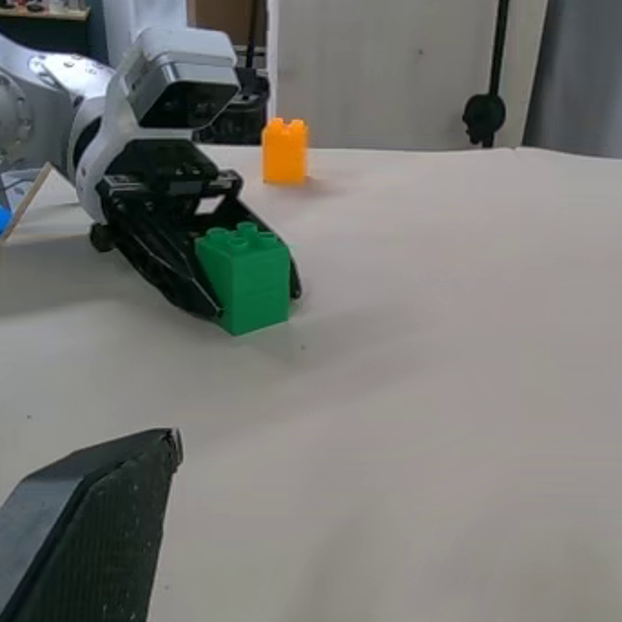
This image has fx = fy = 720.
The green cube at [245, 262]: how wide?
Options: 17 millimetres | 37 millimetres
37 millimetres
